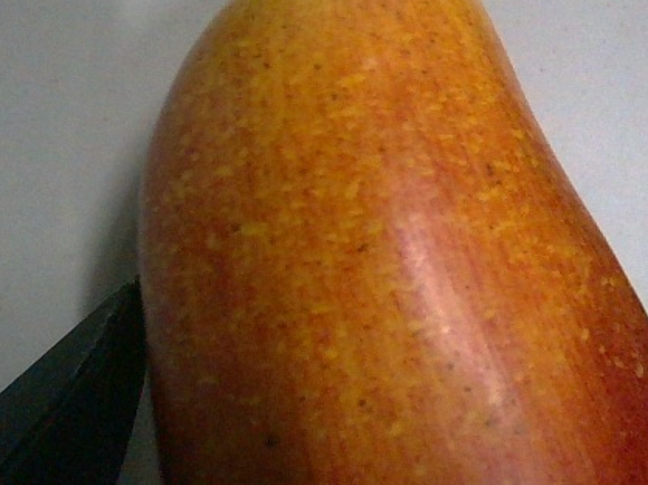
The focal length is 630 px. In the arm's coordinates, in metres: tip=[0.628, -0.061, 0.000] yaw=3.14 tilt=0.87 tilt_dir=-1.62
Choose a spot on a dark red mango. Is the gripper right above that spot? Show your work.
Dark red mango: pixel (396, 279)
Spot straight below the gripper: (404, 309)
Offset right in the image ≈ -0.005 m
Offset up in the image ≈ -0.001 m
Image right, in the arm's axes = (cos(yaw), sin(yaw)) = (cos(3.14), sin(3.14)) = (-1.000, 0.002)
Image up, in the arm's axes = (-sin(yaw), cos(yaw)) = (-0.002, -1.000)
Move = offset right * image right + offset up * image up = -0.005 * (-1.000, 0.002) + (-0.001) * (-0.002, -1.000) = (0.005, 0.001) m
Target = tip + move = (0.628, -0.061) + (0.005, 0.001) = (0.633, -0.060) m
Distance to move = sqrt(0.005^2 + 0.001^2) = 0.005 m
Lined up (within 0.02 m)? 0.005 < 0.02, so yes
